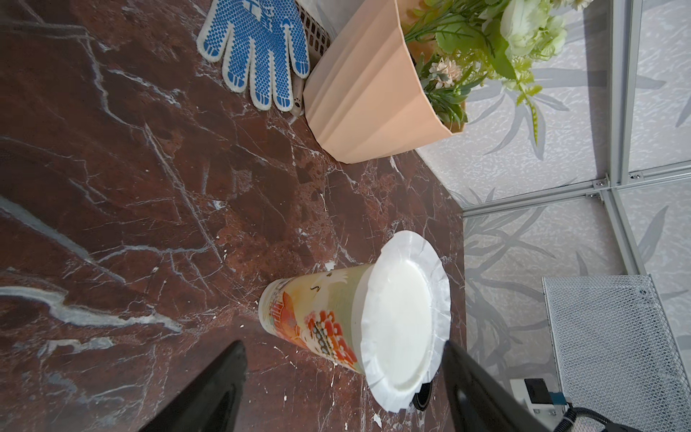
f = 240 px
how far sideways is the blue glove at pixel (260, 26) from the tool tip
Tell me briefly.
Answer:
Close to 11.5cm to the left.
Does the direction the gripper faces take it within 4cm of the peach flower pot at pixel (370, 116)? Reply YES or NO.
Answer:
NO
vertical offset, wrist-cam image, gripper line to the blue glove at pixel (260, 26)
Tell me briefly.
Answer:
Target offset 15.5cm up.
